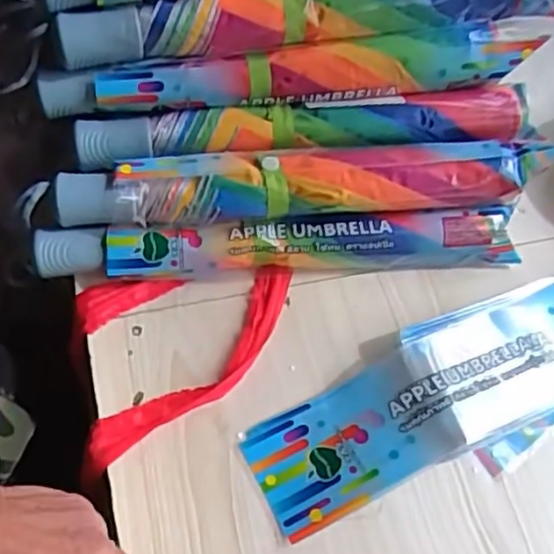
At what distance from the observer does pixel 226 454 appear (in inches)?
17.47

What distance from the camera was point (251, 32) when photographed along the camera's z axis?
1.548 feet

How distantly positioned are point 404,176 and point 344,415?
0.173m

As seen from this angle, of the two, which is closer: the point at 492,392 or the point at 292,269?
the point at 492,392

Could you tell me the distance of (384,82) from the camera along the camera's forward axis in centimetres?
50.9

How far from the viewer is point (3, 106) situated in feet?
2.636

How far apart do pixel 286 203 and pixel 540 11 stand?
257 millimetres

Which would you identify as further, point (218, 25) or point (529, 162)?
point (529, 162)

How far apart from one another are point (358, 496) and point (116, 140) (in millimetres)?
297

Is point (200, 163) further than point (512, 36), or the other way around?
point (512, 36)

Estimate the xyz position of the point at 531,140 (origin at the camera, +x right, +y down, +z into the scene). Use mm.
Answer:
(197, -106, 541)

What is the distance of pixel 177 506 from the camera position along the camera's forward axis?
0.424 meters

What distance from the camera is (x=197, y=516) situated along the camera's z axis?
42.3cm

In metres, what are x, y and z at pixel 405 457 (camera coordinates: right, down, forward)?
(0.083, 0.118, 0.438)

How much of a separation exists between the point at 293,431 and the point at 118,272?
0.167 m

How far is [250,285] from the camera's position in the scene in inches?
19.85

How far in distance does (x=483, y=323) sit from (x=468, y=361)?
0.035 meters

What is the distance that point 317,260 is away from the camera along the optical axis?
50.7cm

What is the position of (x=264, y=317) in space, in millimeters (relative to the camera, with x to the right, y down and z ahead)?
(-10, 30, 487)

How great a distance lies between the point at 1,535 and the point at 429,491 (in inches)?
10.77

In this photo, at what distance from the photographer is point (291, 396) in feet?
1.545
